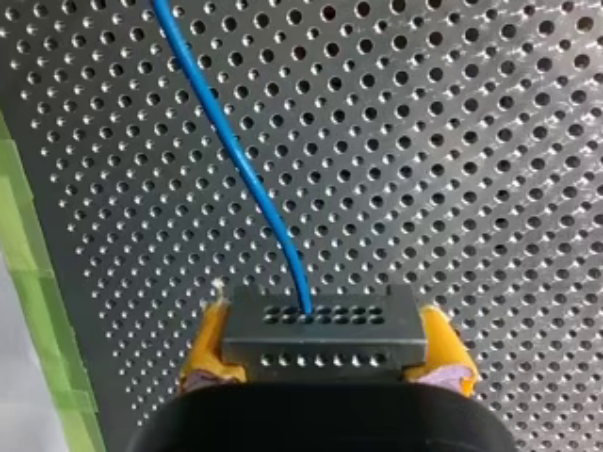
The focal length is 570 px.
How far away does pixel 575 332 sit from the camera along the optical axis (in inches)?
15.89

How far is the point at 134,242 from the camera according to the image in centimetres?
43.2

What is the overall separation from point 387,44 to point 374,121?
0.047m

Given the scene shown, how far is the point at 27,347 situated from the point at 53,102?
0.235 m

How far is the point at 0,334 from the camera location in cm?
50.8

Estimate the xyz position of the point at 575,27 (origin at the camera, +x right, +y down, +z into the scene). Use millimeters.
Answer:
(151, -109, 314)

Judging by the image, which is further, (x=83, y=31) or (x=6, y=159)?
(x=6, y=159)

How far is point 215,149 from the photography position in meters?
0.385

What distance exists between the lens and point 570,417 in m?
0.436

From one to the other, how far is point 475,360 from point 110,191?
0.300m

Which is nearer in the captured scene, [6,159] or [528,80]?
[528,80]

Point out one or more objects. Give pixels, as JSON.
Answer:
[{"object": "dark connector", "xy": [323, 326]}, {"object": "blue cable", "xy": [236, 159]}]

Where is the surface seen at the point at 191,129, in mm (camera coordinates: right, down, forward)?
(-74, -65, 386)

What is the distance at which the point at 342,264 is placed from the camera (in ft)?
1.356

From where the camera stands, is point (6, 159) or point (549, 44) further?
point (6, 159)

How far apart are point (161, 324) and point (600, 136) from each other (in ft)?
1.141

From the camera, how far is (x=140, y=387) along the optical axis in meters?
0.502

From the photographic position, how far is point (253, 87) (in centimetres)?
36.1
